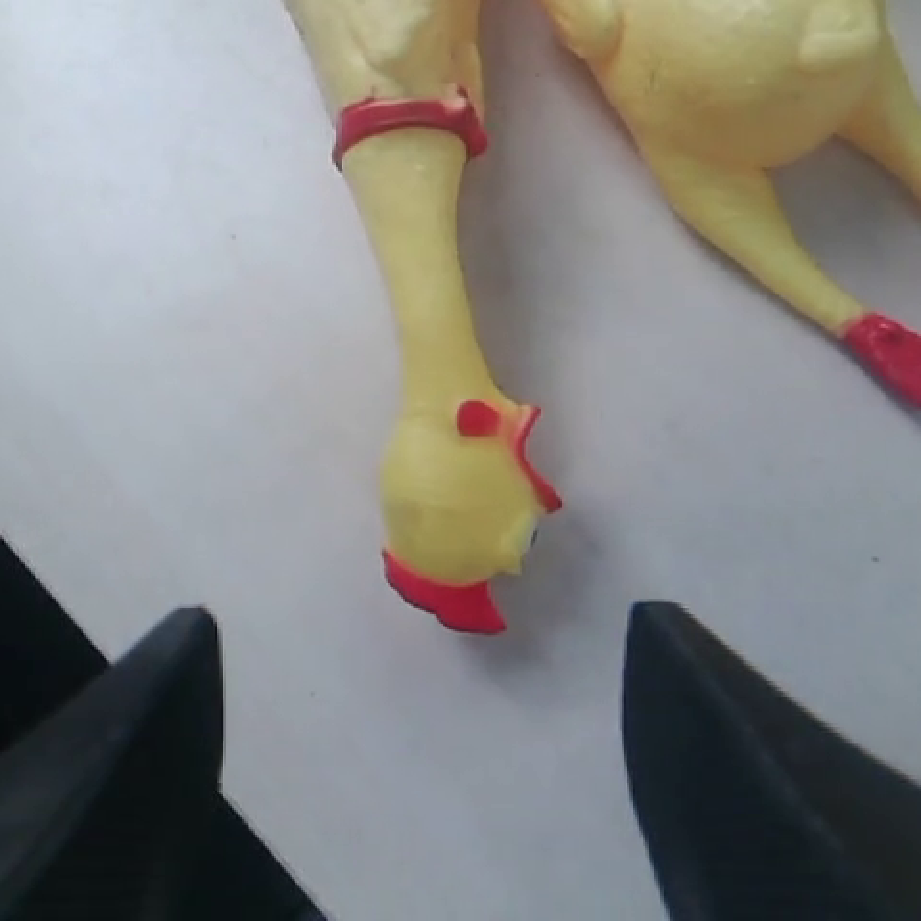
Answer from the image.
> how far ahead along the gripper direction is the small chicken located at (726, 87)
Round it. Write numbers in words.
Twenty centimetres.
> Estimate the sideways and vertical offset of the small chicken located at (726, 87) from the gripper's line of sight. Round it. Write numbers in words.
Right nine centimetres, then up seven centimetres.
